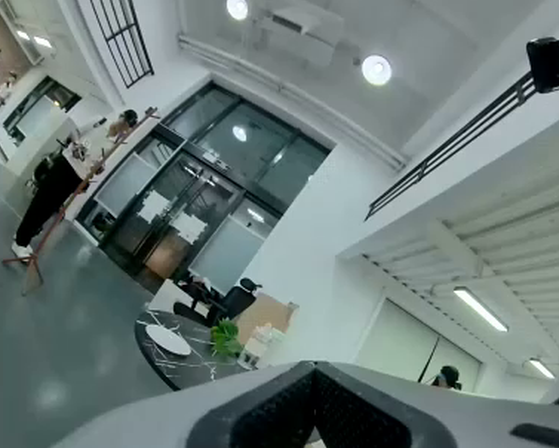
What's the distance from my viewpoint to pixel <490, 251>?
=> 1.83 meters
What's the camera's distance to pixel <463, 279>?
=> 2.48 meters
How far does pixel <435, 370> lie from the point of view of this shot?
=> 3.46 meters
